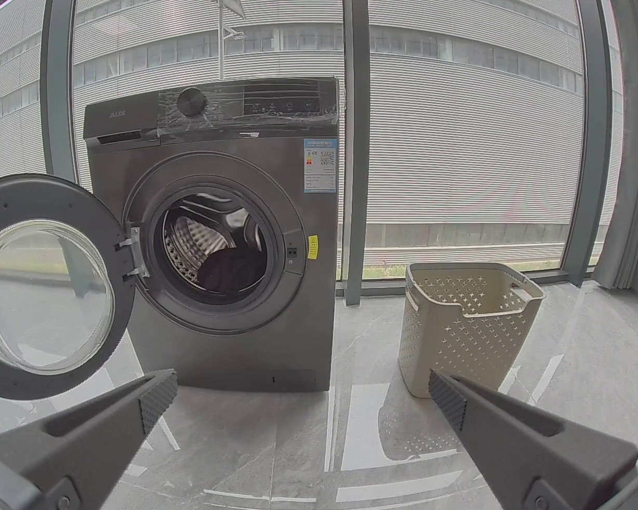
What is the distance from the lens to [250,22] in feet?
2.888

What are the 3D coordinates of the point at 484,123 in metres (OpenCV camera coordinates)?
(0.782, -0.594, 1.068)

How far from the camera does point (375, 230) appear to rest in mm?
1232

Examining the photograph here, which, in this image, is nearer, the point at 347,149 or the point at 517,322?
the point at 517,322

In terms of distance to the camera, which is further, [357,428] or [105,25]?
[105,25]

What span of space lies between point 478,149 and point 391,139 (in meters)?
0.444

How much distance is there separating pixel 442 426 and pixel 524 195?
3.998 feet

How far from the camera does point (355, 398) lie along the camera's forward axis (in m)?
0.750

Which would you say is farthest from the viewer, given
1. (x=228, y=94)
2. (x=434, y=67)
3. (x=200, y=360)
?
(x=434, y=67)

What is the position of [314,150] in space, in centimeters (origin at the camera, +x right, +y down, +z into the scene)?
(-0.8, -20.6, 50.7)

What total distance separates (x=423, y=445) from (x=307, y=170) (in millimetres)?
724

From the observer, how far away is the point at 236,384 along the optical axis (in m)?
0.730

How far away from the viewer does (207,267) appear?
0.670 meters

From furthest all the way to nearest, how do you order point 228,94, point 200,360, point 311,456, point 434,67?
point 434,67
point 200,360
point 311,456
point 228,94

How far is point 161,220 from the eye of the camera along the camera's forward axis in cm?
54.7

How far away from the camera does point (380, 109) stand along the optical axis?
3.339ft

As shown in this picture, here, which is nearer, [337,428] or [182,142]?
[182,142]

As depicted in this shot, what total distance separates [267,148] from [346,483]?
0.750 m

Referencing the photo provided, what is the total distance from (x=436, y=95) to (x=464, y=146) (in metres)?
0.264

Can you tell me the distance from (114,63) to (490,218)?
2003mm

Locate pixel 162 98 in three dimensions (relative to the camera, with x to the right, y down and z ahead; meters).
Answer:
(-0.315, -0.317, 0.443)

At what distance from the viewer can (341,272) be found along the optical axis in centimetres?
128.8

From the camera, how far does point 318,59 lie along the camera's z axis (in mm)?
966
